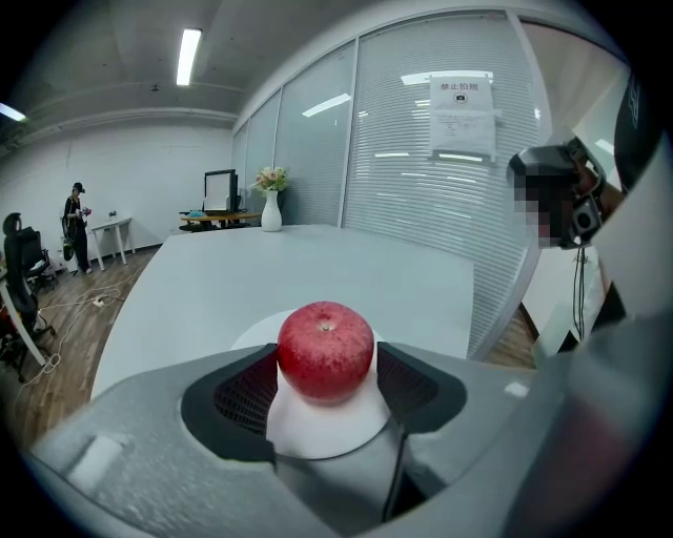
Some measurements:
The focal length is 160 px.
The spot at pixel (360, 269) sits 381 mm from the camera.
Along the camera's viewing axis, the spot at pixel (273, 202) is 728 mm out.
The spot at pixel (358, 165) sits 934 mm from the camera.
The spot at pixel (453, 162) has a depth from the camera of 580 mm.
